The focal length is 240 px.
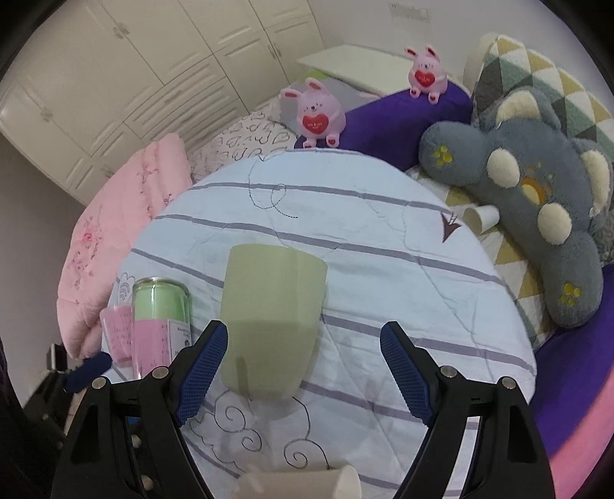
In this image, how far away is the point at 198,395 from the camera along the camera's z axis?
0.245 ft

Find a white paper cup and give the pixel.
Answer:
[307,484]

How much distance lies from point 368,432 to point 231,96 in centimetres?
191.3

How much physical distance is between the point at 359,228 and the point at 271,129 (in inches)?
41.95

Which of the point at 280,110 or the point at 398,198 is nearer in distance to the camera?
the point at 398,198

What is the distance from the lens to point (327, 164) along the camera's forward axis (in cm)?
26.1

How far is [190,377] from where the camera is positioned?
0.231 ft

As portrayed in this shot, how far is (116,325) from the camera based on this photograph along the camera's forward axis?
8.11 inches

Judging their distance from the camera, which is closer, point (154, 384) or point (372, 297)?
point (154, 384)

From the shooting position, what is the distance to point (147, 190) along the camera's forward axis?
0.804 metres

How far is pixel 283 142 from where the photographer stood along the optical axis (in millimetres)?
971

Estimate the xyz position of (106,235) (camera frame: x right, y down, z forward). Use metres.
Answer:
(-0.823, -0.117, 0.731)

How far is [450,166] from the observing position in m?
0.475

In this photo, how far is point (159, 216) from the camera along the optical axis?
0.338 meters

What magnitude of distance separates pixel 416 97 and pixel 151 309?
71.0cm

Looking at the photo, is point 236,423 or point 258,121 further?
point 258,121

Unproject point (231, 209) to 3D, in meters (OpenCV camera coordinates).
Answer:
(-0.090, -0.068, 0.281)

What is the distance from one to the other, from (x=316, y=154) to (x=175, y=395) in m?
0.284
